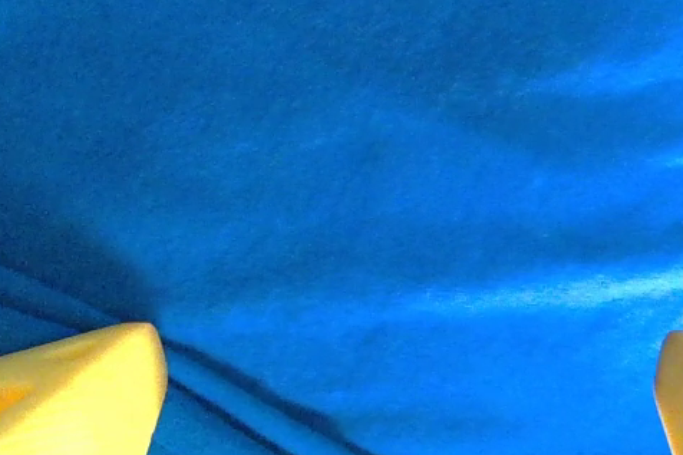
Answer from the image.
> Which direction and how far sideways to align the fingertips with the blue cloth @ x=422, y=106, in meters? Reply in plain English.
Roughly 0.002 m right for the blue cloth @ x=422, y=106.
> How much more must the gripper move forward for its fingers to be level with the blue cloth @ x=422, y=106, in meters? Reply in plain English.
0.029 m along the approach axis.
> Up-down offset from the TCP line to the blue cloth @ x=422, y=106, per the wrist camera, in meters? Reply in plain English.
Estimate: 0.033 m up.
